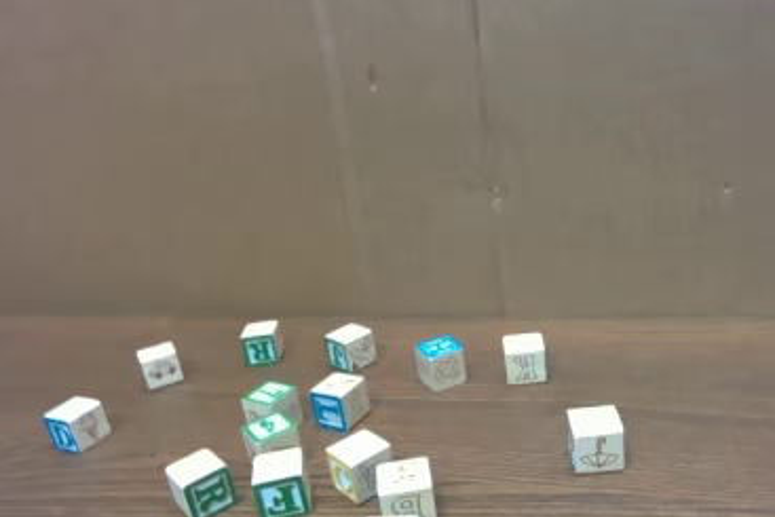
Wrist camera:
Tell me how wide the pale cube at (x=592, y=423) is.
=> Maybe 3.2 cm.
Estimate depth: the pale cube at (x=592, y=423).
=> 41.1 cm from the camera.
